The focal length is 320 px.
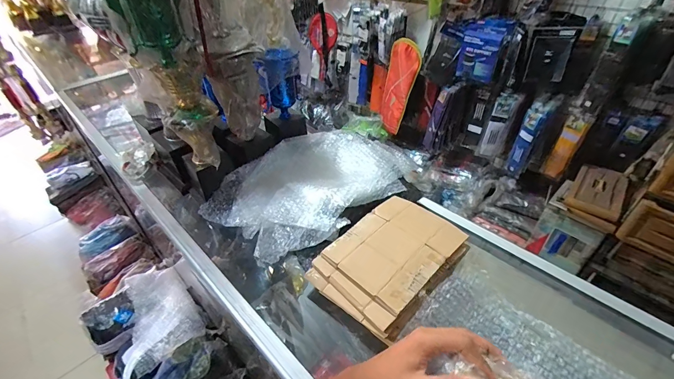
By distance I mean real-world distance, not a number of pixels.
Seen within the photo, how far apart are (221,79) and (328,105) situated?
7.173 ft

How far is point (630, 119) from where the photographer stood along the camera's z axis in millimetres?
1418

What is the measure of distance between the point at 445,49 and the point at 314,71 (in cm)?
113.0

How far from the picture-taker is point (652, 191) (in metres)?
1.172

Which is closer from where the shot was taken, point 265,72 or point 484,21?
point 265,72

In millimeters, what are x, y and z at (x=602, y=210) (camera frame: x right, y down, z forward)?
(1138, 92, 1373)

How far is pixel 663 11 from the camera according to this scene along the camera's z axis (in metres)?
1.225

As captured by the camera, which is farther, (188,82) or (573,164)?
(573,164)

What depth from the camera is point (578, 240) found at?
57.19 inches

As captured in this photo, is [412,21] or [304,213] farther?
[412,21]

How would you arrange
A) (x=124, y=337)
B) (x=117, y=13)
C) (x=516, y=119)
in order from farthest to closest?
(x=516, y=119)
(x=124, y=337)
(x=117, y=13)

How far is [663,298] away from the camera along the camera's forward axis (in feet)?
4.317

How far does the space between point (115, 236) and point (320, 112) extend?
1733 millimetres

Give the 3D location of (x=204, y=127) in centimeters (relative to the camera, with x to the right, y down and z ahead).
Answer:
(-24.7, -11.6, 59.7)

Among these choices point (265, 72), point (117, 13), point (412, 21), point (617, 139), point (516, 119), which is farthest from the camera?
point (412, 21)

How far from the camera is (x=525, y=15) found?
4.788 ft

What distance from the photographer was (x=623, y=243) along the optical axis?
134.4 centimetres

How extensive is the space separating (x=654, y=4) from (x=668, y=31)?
0.127 m

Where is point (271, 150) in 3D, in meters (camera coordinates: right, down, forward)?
(-0.152, -0.090, 0.739)

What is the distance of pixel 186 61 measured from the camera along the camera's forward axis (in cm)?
54.5

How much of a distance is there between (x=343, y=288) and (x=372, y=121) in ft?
6.433

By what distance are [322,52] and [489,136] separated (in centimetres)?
136.1

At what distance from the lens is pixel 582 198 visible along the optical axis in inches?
56.56
